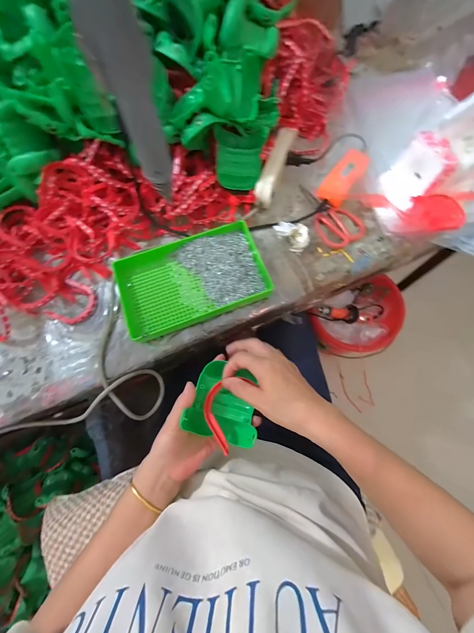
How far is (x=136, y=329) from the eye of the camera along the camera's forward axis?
1.460 ft

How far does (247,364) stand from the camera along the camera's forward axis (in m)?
0.33

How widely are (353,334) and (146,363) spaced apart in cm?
72.3

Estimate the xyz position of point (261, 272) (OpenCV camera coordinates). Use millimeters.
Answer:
(44, -78, 465)

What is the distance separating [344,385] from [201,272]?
2.913ft

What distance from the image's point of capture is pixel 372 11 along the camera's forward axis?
1081 mm

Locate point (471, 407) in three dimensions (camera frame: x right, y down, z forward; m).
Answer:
(1.510, 0.589, 1.711)

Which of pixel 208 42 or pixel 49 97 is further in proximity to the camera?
pixel 208 42

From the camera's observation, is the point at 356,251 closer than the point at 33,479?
Yes

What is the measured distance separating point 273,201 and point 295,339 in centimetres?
30.8

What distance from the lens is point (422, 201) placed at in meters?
0.48

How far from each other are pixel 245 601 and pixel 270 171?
1.865 feet

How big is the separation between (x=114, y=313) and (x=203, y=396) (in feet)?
0.78

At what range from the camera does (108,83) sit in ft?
0.71

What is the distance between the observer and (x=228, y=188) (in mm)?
511

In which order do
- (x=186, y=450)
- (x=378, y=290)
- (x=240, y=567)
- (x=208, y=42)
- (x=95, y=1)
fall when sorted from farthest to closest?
1. (x=378, y=290)
2. (x=208, y=42)
3. (x=186, y=450)
4. (x=240, y=567)
5. (x=95, y=1)

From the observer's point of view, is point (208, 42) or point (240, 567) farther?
point (208, 42)

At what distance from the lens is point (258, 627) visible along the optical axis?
0.552 ft

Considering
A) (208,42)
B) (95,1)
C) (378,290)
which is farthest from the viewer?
(378,290)

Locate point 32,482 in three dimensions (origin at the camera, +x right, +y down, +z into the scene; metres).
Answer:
(-0.569, 0.461, 0.736)

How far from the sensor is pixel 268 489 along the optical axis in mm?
331

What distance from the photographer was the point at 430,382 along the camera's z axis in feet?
6.65

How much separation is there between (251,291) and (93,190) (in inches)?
12.53
